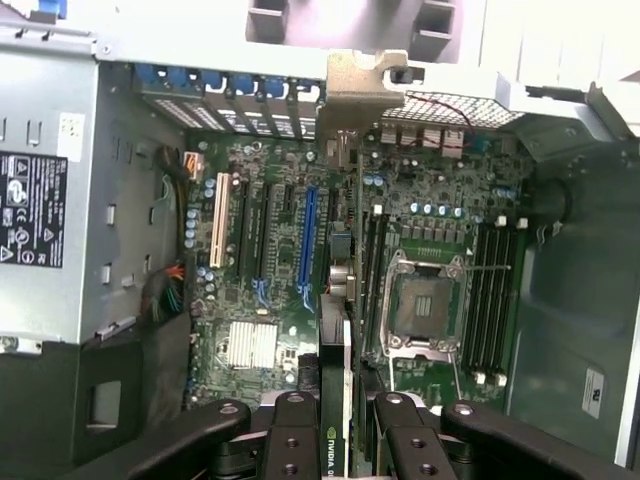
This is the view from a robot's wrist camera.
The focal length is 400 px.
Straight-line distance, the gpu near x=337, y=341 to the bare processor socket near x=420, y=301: 25.5 cm.
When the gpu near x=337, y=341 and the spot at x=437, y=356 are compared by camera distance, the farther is the spot at x=437, y=356.
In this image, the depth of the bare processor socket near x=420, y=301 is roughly 37.3 cm.
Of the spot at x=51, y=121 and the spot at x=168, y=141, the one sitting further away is the spot at x=168, y=141.
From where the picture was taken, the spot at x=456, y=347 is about 37.5 cm away.
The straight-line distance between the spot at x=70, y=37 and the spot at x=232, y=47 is 9.1 cm.
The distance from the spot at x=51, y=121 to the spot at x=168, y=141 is 11.2 cm.
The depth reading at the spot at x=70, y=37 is 21.7 cm.
